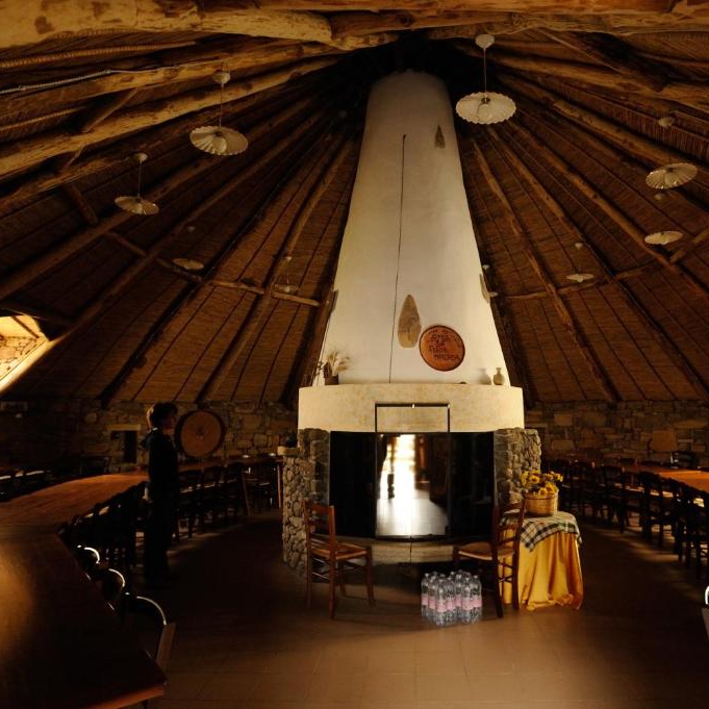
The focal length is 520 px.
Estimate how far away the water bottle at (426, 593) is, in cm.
464.8
